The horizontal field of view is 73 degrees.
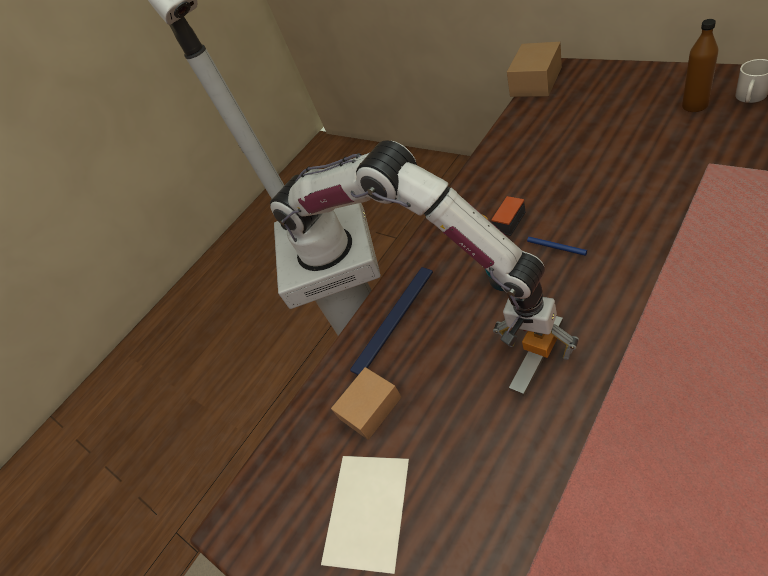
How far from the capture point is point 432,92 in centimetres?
274.8

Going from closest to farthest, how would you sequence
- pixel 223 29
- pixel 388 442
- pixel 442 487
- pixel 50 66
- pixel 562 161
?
pixel 442 487, pixel 388 442, pixel 562 161, pixel 50 66, pixel 223 29

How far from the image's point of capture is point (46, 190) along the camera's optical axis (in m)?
2.364

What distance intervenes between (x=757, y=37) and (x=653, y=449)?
155.9 cm

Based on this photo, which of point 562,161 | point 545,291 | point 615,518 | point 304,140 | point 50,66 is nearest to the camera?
point 615,518

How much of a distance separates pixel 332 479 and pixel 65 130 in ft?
6.902

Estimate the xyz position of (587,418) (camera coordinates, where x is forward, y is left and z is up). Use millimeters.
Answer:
(1104, -430, -276)

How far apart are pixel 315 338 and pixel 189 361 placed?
26.74 inches

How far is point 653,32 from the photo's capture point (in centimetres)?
192.7

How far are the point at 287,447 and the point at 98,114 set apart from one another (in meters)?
2.011

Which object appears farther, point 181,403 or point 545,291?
point 181,403

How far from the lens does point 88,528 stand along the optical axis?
2.182 metres

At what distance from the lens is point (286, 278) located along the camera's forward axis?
4.775 ft

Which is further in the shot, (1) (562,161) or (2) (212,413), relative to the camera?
(2) (212,413)

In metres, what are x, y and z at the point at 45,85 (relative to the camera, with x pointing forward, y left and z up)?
(2.249, 1.457, 0.872)

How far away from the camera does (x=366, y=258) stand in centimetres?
141.0

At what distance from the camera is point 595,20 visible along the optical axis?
2009 millimetres

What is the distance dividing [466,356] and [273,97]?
251.8 cm

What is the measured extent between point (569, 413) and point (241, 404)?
1.626 meters

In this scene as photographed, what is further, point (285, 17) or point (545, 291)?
point (285, 17)

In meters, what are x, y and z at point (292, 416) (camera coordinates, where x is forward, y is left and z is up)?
(1.326, 0.232, -0.326)

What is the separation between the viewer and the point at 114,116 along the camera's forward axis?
2.509m

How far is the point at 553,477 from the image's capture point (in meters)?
1.051
